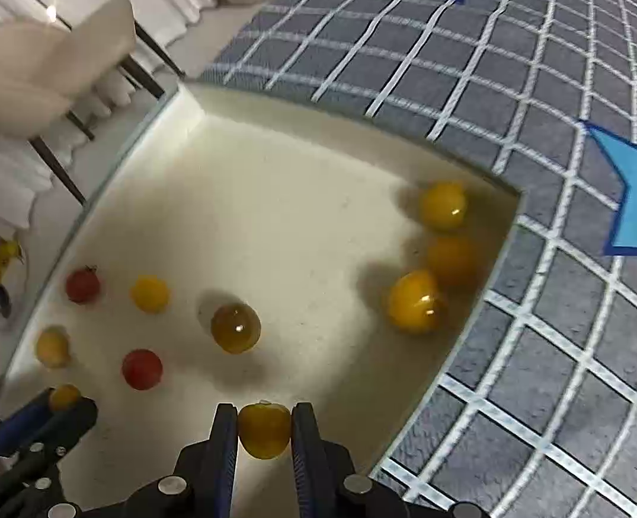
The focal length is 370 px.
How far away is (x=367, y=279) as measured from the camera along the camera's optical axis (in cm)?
16.7

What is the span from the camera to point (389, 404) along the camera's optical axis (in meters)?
0.14

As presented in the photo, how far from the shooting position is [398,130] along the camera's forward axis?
15.8 centimetres

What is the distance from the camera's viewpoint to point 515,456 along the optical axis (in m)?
0.12

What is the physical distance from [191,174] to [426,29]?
201 millimetres

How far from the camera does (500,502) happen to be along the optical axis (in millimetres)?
118

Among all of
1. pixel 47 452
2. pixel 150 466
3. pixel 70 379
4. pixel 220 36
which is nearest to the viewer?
pixel 47 452

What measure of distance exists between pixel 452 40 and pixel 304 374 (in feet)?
0.79

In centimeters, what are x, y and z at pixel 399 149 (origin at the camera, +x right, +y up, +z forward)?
(3.9, 5.2, 16.5)

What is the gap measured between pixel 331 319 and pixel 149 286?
0.318ft

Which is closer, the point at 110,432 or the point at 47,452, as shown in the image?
the point at 47,452

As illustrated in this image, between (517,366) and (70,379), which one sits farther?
(70,379)

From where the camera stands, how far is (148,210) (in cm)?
21.7

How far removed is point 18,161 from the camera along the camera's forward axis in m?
1.06

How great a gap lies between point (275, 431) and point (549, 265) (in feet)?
0.47

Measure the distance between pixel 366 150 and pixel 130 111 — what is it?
1.41 meters

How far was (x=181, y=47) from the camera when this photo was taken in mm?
1299

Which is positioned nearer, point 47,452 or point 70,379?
point 47,452

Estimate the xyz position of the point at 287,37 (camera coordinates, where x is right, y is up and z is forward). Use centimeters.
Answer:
(-1.7, 17.9, 25.5)

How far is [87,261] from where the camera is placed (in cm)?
20.6

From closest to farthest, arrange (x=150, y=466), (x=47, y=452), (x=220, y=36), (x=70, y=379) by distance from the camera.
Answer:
(x=47, y=452) → (x=150, y=466) → (x=70, y=379) → (x=220, y=36)

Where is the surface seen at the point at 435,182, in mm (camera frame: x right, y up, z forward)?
(57, 38, 168)

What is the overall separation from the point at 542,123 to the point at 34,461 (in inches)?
12.34
